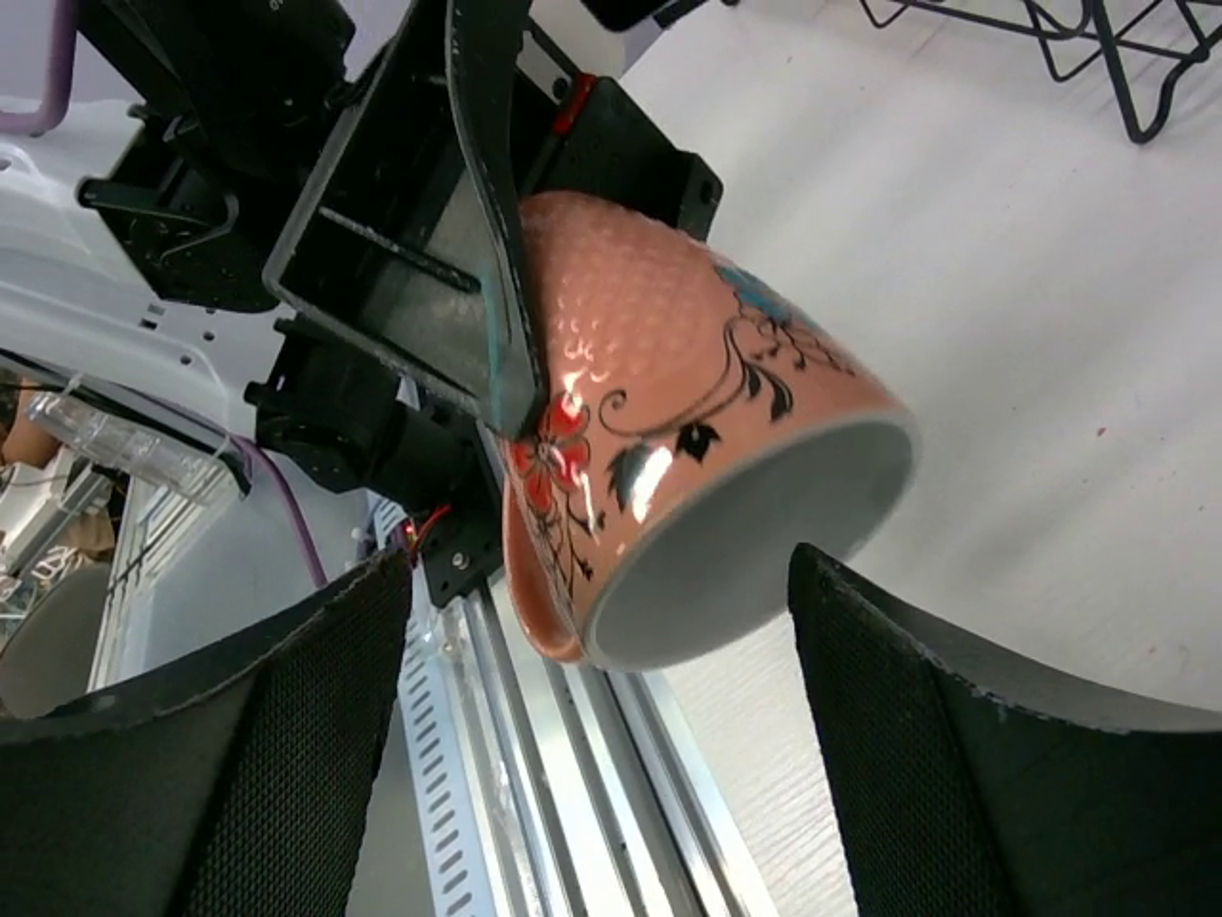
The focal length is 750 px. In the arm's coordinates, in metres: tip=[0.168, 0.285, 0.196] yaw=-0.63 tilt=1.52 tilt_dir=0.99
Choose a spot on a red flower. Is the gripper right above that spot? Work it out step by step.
Red flower: at (548, 459)
Going straight down, the gripper lands at: (598, 564)
Error right in the picture ≈ 0.003 m
Error up in the picture ≈ 0.013 m
Picture right, in the arm's axes = (cos(yaw), sin(yaw)) = (cos(-0.63), sin(-0.63)) = (0.808, -0.589)
Picture up, in the arm's axes = (-sin(yaw), cos(yaw)) = (0.589, 0.808)
Move = error right × picture right + error up × picture up = 0.003 × (0.808, -0.589) + 0.013 × (0.589, 0.808) = (0.010, 0.009) m
New position = tip + move = (0.168, 0.285) + (0.010, 0.009) = (0.178, 0.294) m
Length of the move = √(0.010² + 0.009²) = 0.013 m
Lined up (within 0.02 m)? 0.013 < 0.02, so yes
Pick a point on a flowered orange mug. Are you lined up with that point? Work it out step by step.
Flowered orange mug: at (711, 438)
Going straight down, the gripper lands at: (598, 564)
Error right in the picture ≈ 0.036 m
Error up in the picture ≈ 0.004 m
Picture right, in the arm's axes = (cos(yaw), sin(yaw)) = (cos(-0.63), sin(-0.63)) = (0.808, -0.589)
Picture up, in the arm's axes = (-sin(yaw), cos(yaw)) = (0.589, 0.808)
Move = error right × picture right + error up × picture up = 0.036 × (0.808, -0.589) + 0.004 × (0.589, 0.808) = (0.031, -0.018) m
New position = tip + move = (0.168, 0.285) + (0.031, -0.018) = (0.199, 0.267) m
Length of the move = √(0.031² + (-0.018)²) = 0.036 m
Lined up (within 0.02 m)? 0.036 ≥ 0.02, so no
